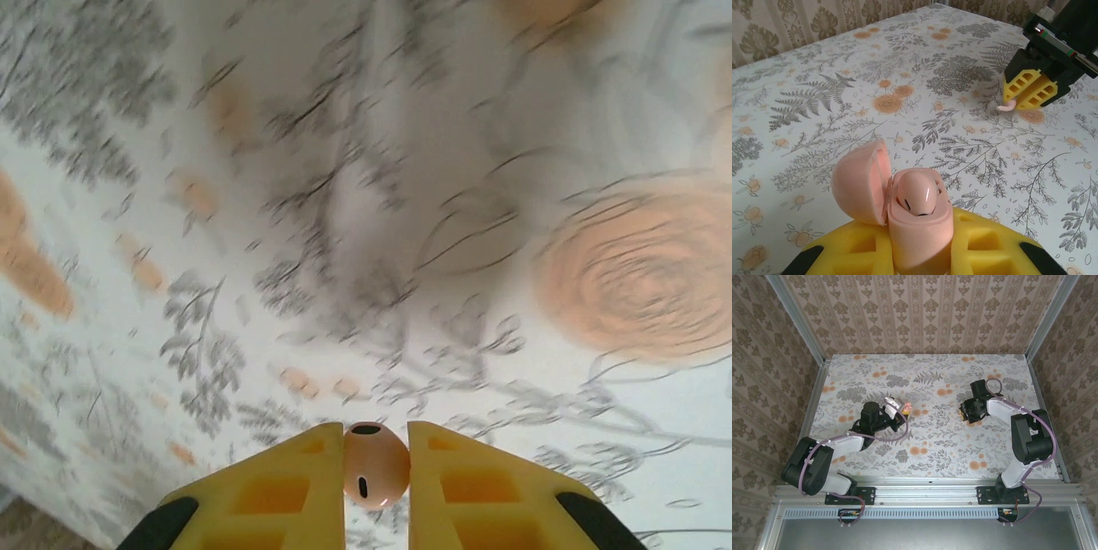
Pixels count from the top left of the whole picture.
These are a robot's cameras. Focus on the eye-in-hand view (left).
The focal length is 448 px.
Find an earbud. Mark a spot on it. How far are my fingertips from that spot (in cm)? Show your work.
Where the fingertips would meet: pixel (375, 445), depth ≈ 9.3 cm
Earbud: pixel (375, 464), depth ≈ 8.4 cm
Ahead = object depth − fingertip depth = 8.4 − 9.3 = -0.9 cm
Right of the fingertips ≈ 0.0 cm
Down from the fingertips ≈ 0.0 cm
Total distance = √(ahead² + right² + down²) = √((-0.9)² + 0.0² + 0.0²) = 0.9 cm
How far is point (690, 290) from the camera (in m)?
0.079
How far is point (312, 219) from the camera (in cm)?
10.5
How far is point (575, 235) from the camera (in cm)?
8.1
